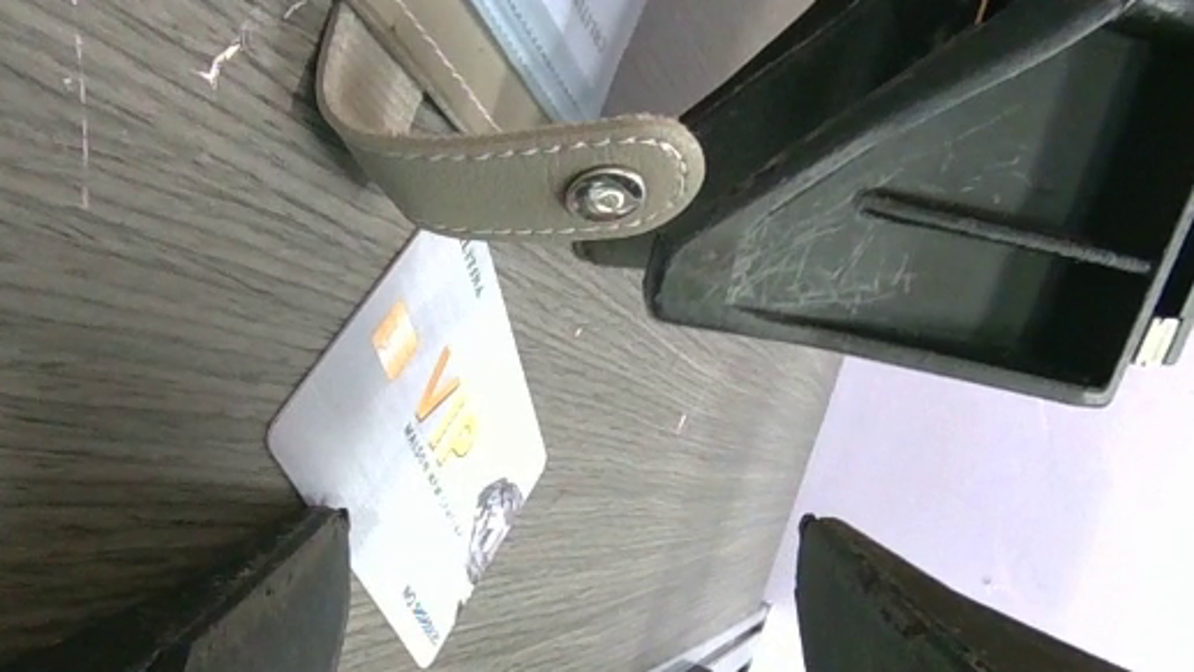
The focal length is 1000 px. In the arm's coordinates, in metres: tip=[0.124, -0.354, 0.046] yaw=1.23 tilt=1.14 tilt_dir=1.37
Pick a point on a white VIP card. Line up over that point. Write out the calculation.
White VIP card: pixel (407, 449)
Where the gripper would land: (378, 475)
Error right in the image ≈ 0.008 m
Error up in the image ≈ -0.001 m
Image right, in the arm's axes = (cos(yaw), sin(yaw)) = (cos(1.23), sin(1.23)) = (0.334, 0.942)
Image up, in the arm's axes = (-sin(yaw), cos(yaw)) = (-0.942, 0.334)
Move = error right × image right + error up × image up = 0.008 × (0.334, 0.942) + (-0.001) × (-0.942, 0.334) = (0.004, 0.007) m
New position = tip + move = (0.124, -0.354) + (0.004, 0.007) = (0.128, -0.347) m
Length of the move = √(0.004² + 0.007²) = 0.008 m
Lined up before the move (within 0.02 m)? 0.008 < 0.02, so yes
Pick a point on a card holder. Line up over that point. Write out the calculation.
Card holder: pixel (518, 178)
Where the gripper would land: (378, 475)
Error right in the image ≈ 0.005 m
Error up in the image ≈ 0.056 m
Image right, in the arm's axes = (cos(yaw), sin(yaw)) = (cos(1.23), sin(1.23)) = (0.334, 0.942)
Image up, in the arm's axes = (-sin(yaw), cos(yaw)) = (-0.942, 0.334)
Move = error right × image right + error up × image up = 0.005 × (0.334, 0.942) + 0.056 × (-0.942, 0.334) = (-0.051, 0.023) m
New position = tip + move = (0.124, -0.354) + (-0.051, 0.023) = (0.073, -0.331) m
Length of the move = √((-0.051)² + 0.023²) = 0.056 m
Lined up before the move (within 0.02 m)? 0.056 ≥ 0.02, so no
